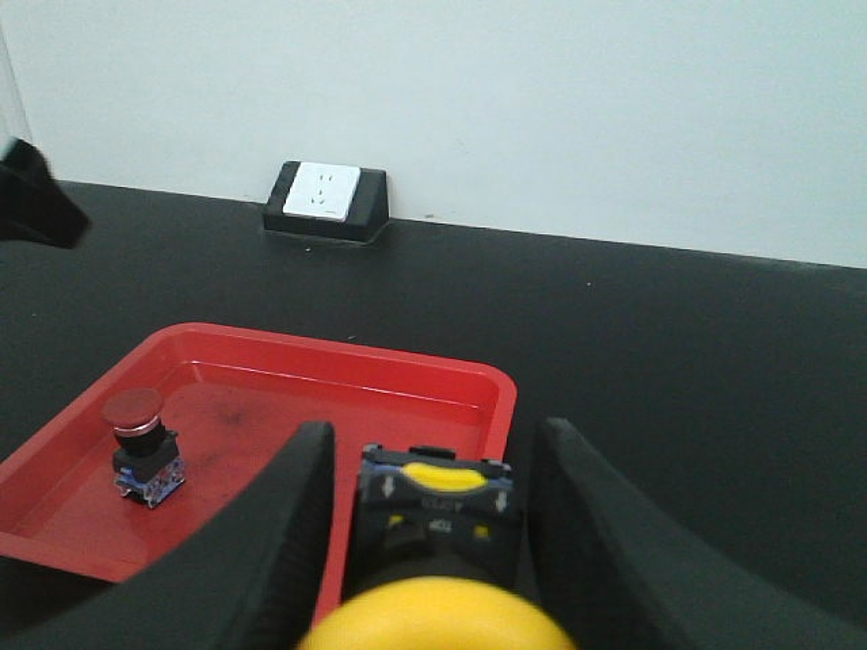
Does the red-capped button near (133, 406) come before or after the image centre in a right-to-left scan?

after

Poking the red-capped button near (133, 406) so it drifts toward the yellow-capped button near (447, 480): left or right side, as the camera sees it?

left

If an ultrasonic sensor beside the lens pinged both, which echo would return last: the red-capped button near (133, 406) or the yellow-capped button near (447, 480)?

the red-capped button

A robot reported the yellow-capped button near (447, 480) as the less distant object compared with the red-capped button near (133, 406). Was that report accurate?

yes

